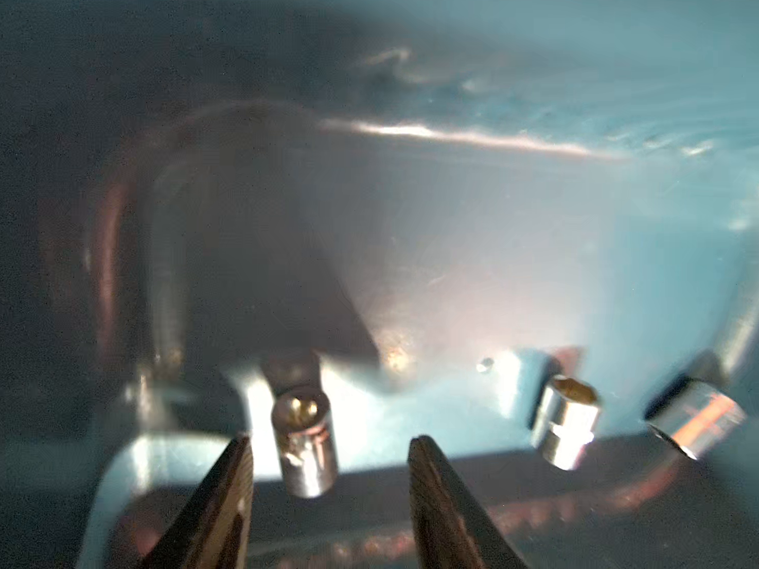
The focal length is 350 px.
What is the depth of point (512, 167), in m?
0.092
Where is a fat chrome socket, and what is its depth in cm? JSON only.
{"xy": [569, 409], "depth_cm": 11.3}
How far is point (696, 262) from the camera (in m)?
0.118
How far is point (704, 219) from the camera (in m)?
0.112
